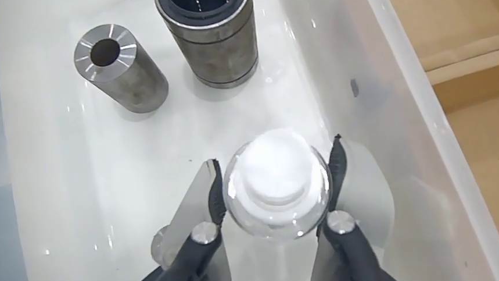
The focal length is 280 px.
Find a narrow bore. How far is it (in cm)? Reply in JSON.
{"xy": [105, 53], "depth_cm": 16.6}
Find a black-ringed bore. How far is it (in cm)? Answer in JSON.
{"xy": [213, 33], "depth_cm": 14.5}
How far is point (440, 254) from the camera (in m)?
0.123
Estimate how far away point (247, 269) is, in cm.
18.8
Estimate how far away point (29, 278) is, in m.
0.186
